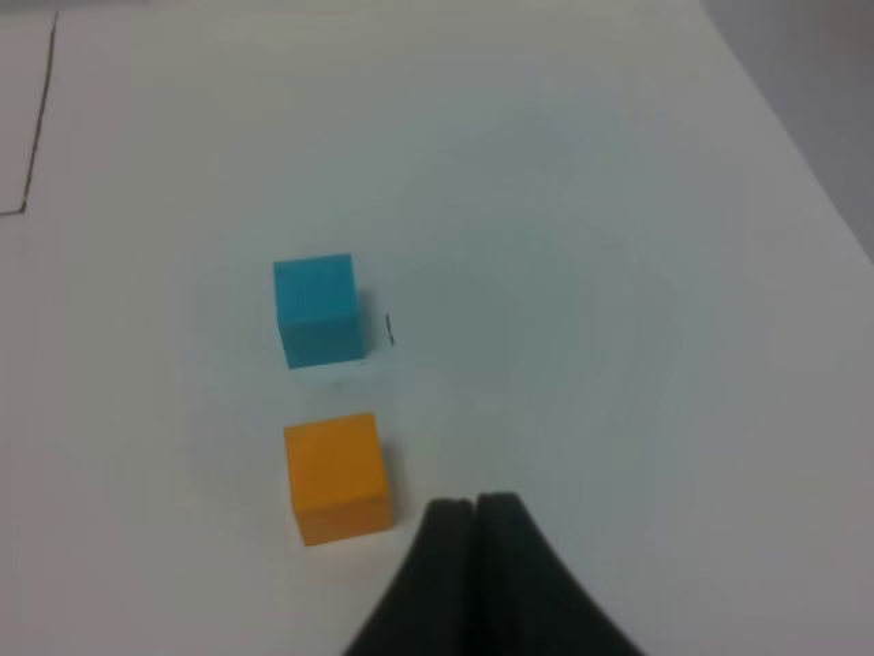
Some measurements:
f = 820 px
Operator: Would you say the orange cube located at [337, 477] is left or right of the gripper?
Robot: Left.
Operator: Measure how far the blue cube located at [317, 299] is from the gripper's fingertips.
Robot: Approx. 297 millimetres.
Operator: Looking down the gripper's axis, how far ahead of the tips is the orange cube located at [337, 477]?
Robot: Approx. 201 millimetres.
